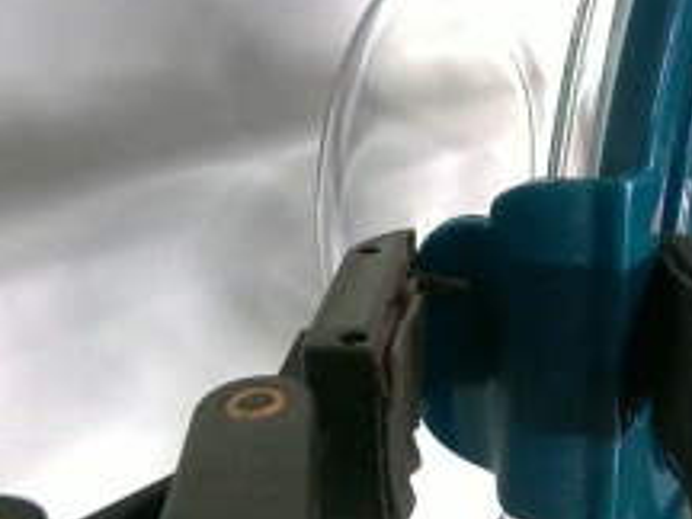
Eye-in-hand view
Which object, the spot at pixel column 309, row 450 or the spot at pixel column 97, row 94, has more distance to the camera?
(a) the spot at pixel column 97, row 94
(b) the spot at pixel column 309, row 450
a

For this image, determine the depth of the spot at pixel column 613, row 132.
(a) 3.4 cm
(b) 5.7 cm
(c) 15.9 cm
(d) 9.5 cm
d

Looking at this photo, what's the depth of the spot at pixel column 658, row 261?
(a) 19.4 cm
(b) 4.5 cm
(c) 2.1 cm
(d) 9.3 cm
d

how far away is the spot at pixel column 309, row 450 from the spot at pixel column 674, row 248
(a) 6.2 cm
(b) 9.9 cm
(c) 3.8 cm
a

Report the depth value at the spot at pixel column 152, row 222.
(a) 70.6 cm
(b) 141.3 cm
(c) 35.3 cm
(d) 17.6 cm
d

For this image, determine the depth of the spot at pixel column 674, row 248.
(a) 9.4 cm
(b) 15.0 cm
a

Are the camera and the spot at pixel column 161, row 40 separated by more than 28 cm?
(a) Yes
(b) No
b

